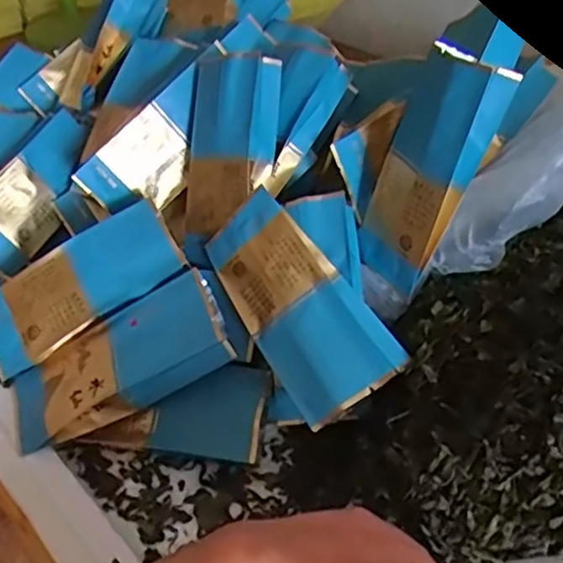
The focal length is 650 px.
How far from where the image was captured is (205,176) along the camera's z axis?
0.394m

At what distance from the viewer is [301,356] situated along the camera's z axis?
1.123ft

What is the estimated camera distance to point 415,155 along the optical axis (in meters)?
0.348

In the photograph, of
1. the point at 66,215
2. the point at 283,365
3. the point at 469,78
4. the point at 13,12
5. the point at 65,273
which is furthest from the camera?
the point at 13,12

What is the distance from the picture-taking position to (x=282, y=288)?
0.356 m

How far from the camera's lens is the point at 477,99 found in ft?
1.028

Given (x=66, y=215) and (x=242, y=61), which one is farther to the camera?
(x=66, y=215)

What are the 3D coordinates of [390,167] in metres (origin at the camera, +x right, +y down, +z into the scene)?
(0.061, -0.064, 0.367)

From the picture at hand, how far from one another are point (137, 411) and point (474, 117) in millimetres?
233

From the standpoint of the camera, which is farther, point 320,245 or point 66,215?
point 66,215

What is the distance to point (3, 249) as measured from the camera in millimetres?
437

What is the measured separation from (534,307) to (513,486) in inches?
3.84

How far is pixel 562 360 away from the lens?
12.06 inches

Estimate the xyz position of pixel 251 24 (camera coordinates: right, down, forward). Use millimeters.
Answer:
(-21, -180, 452)

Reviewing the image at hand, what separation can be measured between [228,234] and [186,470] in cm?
13.7

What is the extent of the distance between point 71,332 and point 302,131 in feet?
0.604

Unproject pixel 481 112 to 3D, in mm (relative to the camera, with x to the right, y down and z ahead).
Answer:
(97, -82, 315)

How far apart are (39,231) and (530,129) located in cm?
32.5

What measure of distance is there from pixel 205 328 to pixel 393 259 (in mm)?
114

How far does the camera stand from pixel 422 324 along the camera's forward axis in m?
0.359

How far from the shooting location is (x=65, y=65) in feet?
1.680

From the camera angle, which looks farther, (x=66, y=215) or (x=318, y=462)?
(x=66, y=215)

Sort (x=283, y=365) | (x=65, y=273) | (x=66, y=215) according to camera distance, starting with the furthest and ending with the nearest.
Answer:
(x=66, y=215) > (x=65, y=273) > (x=283, y=365)
